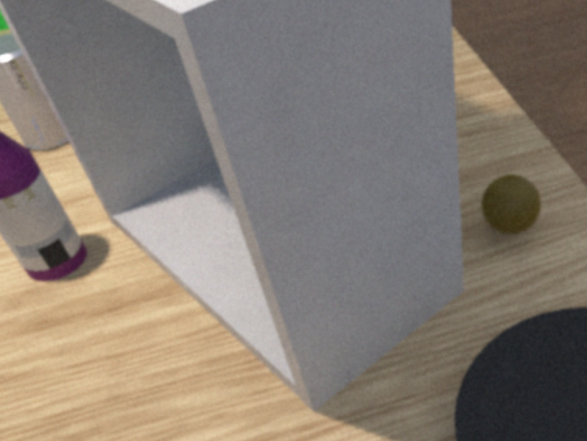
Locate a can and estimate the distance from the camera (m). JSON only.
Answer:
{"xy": [19, 92], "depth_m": 0.858}

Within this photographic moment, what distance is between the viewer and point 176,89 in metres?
0.735

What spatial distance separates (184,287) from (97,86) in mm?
201

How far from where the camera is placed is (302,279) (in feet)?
1.513

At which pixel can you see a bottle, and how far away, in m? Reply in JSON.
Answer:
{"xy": [16, 197], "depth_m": 0.660}

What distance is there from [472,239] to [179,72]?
0.334 meters

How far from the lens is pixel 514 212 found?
60.3 cm

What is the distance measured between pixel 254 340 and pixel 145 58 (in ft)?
0.976

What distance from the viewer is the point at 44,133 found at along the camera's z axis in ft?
2.928

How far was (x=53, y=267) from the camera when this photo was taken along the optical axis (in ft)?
2.335

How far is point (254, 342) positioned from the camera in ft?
1.909

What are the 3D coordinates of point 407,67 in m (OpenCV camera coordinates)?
(0.072, -0.095, 0.434)

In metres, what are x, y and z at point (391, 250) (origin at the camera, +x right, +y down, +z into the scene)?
(0.073, 0.022, 0.506)

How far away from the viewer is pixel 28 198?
66.8cm

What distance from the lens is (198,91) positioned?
0.368 m
